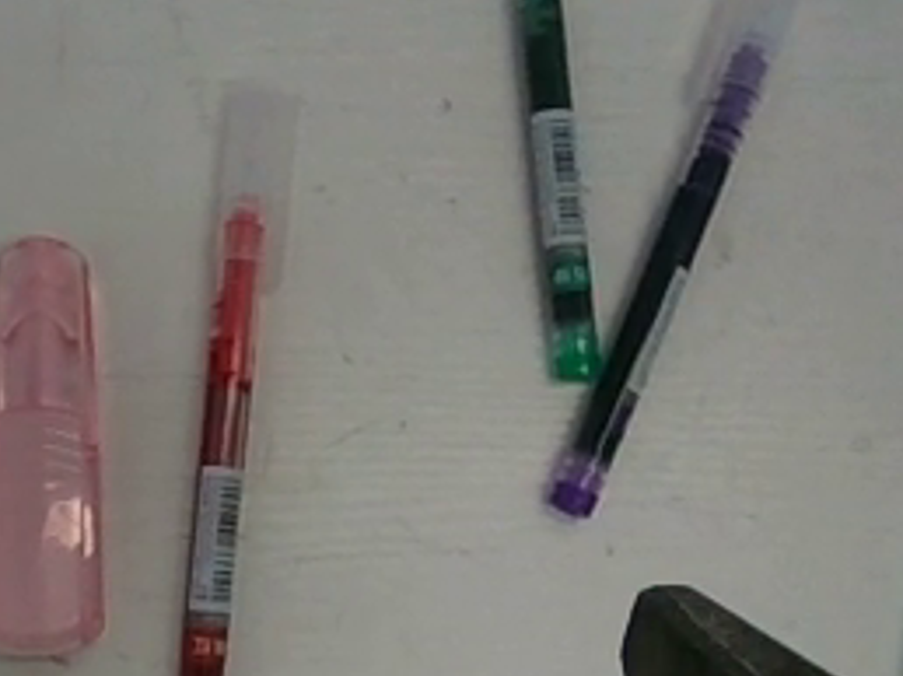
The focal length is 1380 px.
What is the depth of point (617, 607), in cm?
29.5
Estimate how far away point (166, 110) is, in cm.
29.8
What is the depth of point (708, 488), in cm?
29.9
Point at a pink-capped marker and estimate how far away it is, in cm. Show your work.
Location: (36, 464)
Edge pixels: (36, 239), (36, 656)
Apparent span = 656 - 239 = 417 px
True span ~ 8.5 cm
Distance = focal length * true span / apparent span = 1380 * 8.5 / 417 = 28.1 cm
